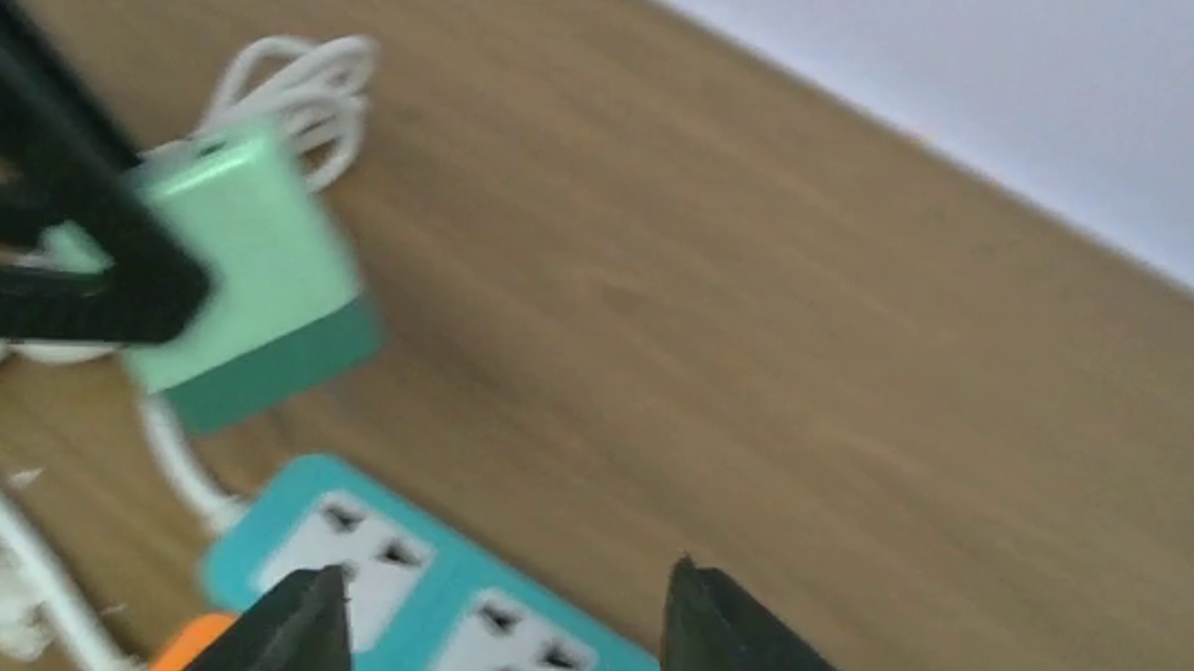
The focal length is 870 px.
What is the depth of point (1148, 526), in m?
0.33
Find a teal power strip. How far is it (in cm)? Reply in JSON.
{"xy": [473, 658], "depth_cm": 21.5}
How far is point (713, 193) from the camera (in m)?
0.41
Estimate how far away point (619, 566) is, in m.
0.27
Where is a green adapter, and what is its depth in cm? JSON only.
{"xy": [288, 318], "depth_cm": 15.1}
